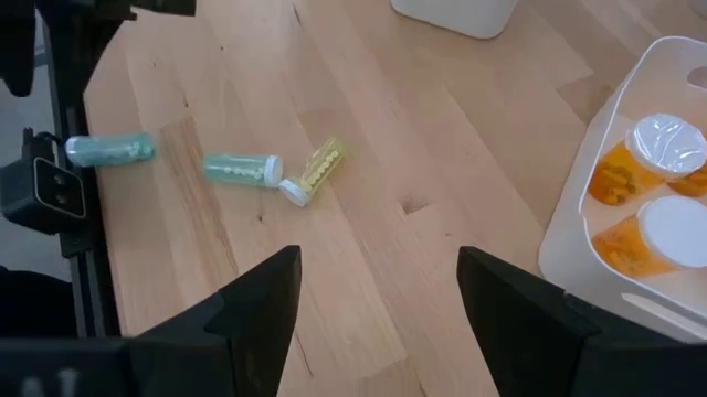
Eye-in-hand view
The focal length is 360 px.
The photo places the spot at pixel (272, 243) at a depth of 291 mm.
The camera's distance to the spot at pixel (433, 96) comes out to 343 mm.
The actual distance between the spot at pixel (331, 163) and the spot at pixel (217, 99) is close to 138 mm.
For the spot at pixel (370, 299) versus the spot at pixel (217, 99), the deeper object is the spot at pixel (217, 99).
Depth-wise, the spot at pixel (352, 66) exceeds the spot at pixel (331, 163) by 51 mm.
